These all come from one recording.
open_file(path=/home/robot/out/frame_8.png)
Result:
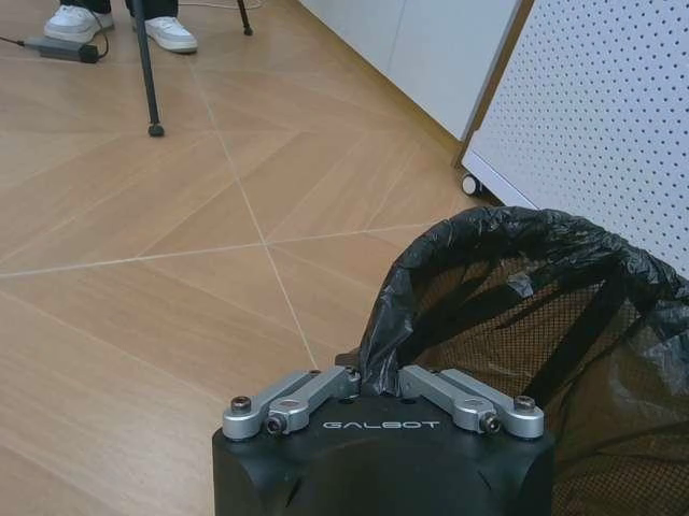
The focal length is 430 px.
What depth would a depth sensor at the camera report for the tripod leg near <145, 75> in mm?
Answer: Roughly 867 mm from the viewpoint.
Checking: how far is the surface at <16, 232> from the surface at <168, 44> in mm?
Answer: I get 876 mm.
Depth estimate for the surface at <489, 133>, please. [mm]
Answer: It's about 906 mm away.
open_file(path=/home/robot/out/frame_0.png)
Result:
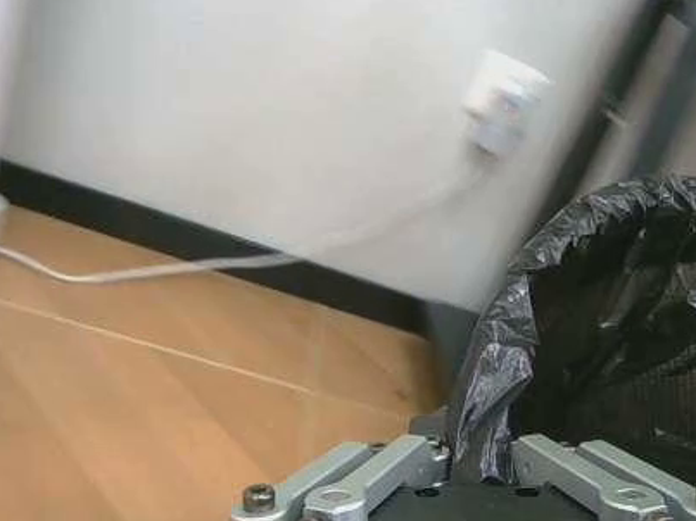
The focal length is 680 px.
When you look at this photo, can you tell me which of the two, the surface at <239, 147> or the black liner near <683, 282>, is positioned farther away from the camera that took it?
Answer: The surface at <239, 147>, I'd say.
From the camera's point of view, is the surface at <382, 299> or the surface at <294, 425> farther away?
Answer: The surface at <382, 299> is more distant.
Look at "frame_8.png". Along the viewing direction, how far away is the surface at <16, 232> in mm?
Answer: Looks like 639 mm.
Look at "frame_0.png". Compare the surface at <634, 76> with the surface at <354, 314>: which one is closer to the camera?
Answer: Should be the surface at <634, 76>.
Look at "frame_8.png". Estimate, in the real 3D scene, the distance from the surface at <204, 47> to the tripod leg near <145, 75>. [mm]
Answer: Somewhere around 580 mm.
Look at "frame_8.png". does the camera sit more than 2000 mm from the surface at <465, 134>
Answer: nope
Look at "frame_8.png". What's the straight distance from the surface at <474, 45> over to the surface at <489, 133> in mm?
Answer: It comes to 212 mm.
